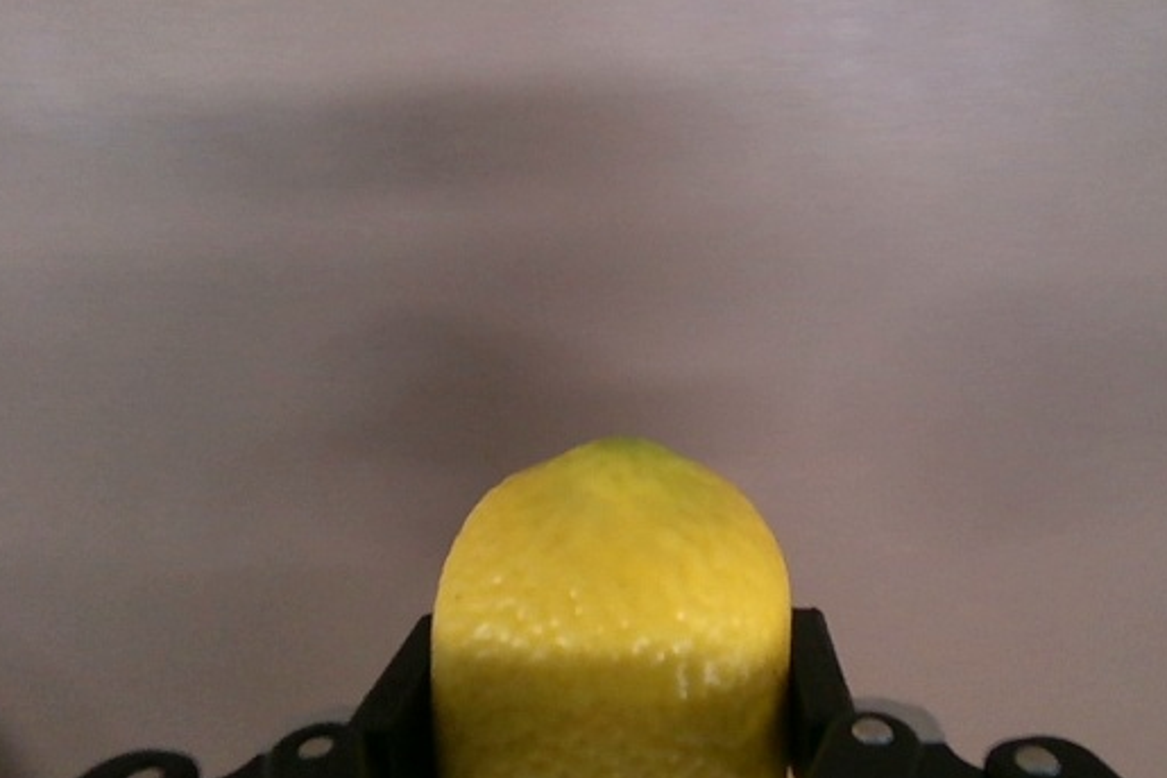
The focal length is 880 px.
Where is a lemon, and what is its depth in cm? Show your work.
Position in the image: (610, 622)
Edges: (433, 652), (787, 652)
Size in the image = 787 - 433 = 354 px
True size ~ 5.4 cm
Depth = focal length * true size / size in the image = 880 * 5.4 / 354 = 13.4 cm
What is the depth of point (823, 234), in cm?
27.2
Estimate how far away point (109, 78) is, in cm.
26.1
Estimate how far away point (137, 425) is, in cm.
29.2
